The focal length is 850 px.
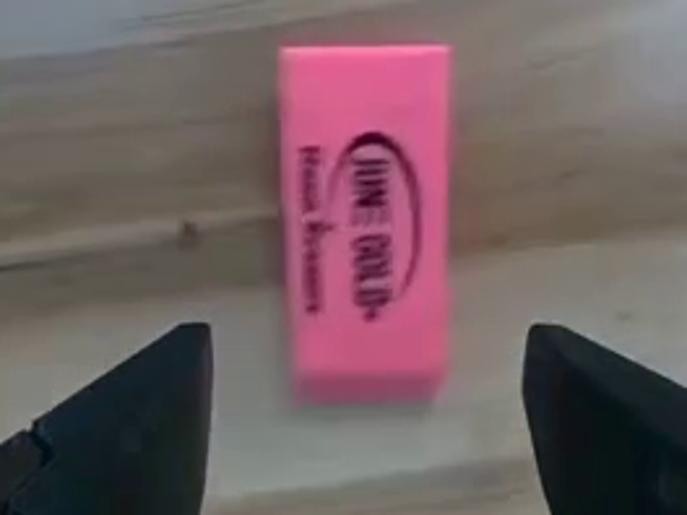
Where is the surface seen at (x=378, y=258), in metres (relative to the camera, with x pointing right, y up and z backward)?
(0.005, 0.000, -0.114)

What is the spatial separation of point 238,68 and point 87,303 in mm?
39

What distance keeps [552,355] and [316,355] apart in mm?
33

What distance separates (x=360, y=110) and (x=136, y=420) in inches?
1.94

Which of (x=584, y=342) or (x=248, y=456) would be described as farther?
(x=248, y=456)

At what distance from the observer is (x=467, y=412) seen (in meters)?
0.126

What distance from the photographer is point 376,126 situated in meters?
0.107

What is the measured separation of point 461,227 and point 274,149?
0.028 m

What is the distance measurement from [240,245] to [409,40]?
0.117ft

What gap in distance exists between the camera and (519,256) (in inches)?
4.68

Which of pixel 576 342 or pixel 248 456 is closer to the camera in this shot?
pixel 576 342

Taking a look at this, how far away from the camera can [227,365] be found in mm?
121

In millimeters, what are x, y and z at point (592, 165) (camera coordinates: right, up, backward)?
(34, 13, -116)

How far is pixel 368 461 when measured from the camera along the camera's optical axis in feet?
0.420

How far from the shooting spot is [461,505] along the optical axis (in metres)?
0.131

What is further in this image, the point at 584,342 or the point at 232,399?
the point at 232,399

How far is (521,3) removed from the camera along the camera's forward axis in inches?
4.26

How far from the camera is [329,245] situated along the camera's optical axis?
0.113 meters

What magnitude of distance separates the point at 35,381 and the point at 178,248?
0.096ft

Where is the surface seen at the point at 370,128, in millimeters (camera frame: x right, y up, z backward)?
(3, 16, -107)

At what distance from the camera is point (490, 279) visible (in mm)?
120
